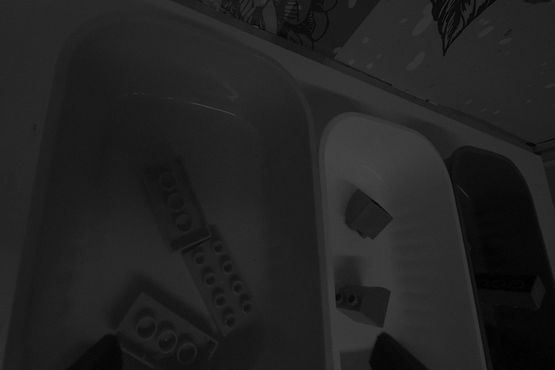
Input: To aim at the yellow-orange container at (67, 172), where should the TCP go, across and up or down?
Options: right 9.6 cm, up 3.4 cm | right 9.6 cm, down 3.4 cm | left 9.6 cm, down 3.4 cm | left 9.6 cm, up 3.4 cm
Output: left 9.6 cm, up 3.4 cm
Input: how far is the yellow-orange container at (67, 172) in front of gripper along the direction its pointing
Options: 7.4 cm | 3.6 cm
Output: 7.4 cm
